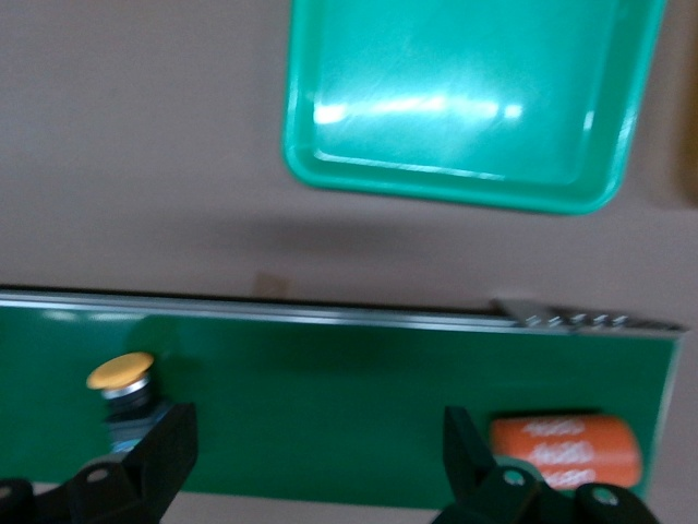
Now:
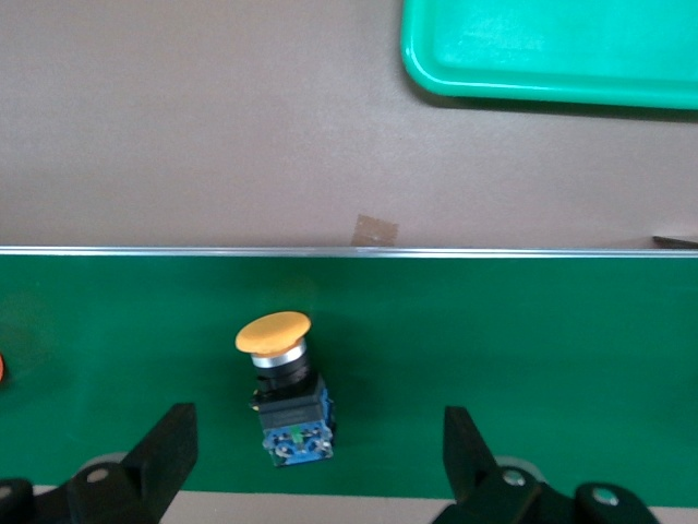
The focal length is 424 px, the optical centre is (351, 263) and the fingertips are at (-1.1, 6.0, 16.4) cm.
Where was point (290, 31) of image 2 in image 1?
[200, 123]
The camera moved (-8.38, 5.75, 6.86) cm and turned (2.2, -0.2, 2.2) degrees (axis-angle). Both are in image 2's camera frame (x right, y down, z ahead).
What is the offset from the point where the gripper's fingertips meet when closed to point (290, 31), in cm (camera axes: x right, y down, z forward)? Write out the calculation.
In image 1: (200, 123)
Lens distortion: small
Corrected for the turn = (200, 123) rotated by (-2.2, 0.2, -2.2) degrees = (199, 147)
Parallax in y = 147 - 31 = 116 px
Pixels from centre = 147 - 263 = -116 px
Depth = (focal length * move down - pixels from centre * move ahead) / parallax = (424 * 5.75 - (-116) * 6.86) / 116 = (2438 - (-795.76)) / 116 = 3233.76 / 116 = 27.9 cm
Right of the camera ~ -4.1 cm
Down from the camera ~ -15.5 cm
From the fingertips = (right, down, depth) - fingertips = (-4.1, -15.5, 27.9) - (-1.1, 6.0, 16.4) = (-3.0, -21.5, 11.5) cm
Between the fingers? no
